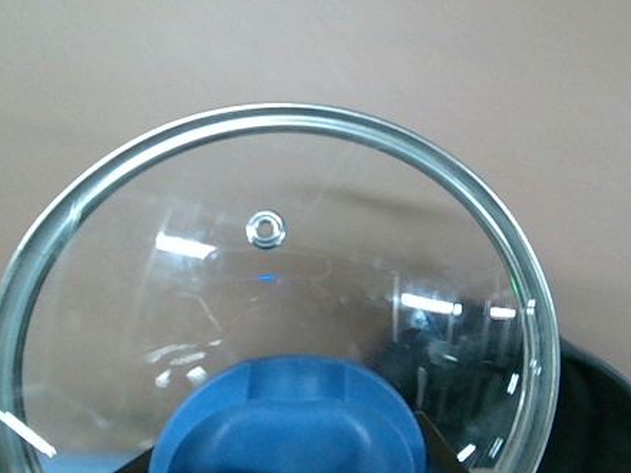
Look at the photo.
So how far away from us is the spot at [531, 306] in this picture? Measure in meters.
About 0.172 meters
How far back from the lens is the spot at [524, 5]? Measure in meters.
About 0.313 meters
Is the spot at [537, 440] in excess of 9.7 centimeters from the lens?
Yes
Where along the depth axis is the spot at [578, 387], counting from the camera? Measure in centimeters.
About 30.4 centimeters
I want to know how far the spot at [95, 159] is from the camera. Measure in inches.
About 13.4 inches
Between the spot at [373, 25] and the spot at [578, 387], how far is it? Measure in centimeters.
About 23.7 centimeters
